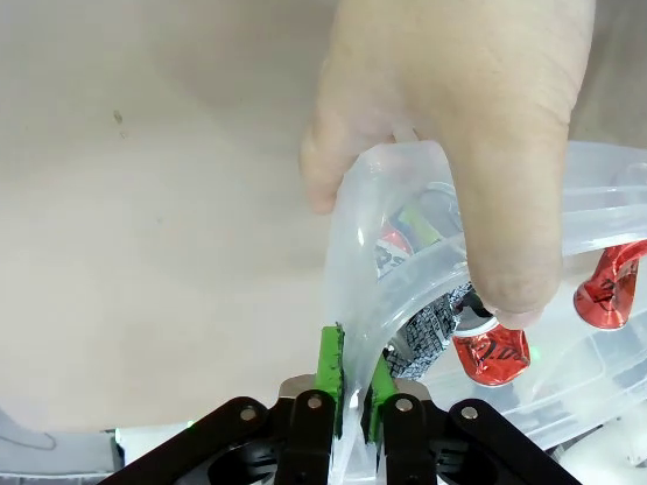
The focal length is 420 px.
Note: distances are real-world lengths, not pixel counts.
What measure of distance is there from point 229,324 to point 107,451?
8.495ft

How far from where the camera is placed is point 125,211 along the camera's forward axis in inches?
12.07

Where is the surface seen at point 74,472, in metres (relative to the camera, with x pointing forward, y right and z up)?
(2.395, -1.845, -1.678)

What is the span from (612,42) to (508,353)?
29.8 cm

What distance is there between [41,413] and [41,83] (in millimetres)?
455

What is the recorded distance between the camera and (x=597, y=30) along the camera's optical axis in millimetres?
284

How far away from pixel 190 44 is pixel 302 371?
1.268ft

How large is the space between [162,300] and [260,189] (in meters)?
0.148

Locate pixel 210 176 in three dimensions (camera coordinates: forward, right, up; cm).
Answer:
(30.7, -8.5, 4.9)

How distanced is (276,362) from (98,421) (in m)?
0.279

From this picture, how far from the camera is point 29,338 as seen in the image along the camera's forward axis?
1.204ft

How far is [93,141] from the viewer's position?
0.867 feet

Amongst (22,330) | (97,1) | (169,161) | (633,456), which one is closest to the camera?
(97,1)

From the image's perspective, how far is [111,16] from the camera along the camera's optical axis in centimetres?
21.5

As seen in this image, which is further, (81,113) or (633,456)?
(633,456)

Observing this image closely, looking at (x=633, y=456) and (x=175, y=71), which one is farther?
(x=633, y=456)

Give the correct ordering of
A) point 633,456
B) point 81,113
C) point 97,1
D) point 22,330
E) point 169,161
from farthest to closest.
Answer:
point 633,456 → point 22,330 → point 169,161 → point 81,113 → point 97,1

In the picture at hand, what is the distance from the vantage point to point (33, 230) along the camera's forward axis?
0.963 ft

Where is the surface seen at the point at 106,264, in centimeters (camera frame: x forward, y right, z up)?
(33.3, -18.8, -1.8)

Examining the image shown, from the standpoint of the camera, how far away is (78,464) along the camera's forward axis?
2330 mm

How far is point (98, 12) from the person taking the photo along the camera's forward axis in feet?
0.689

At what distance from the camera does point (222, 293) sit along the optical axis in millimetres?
385

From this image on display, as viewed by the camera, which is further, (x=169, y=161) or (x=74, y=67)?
(x=169, y=161)
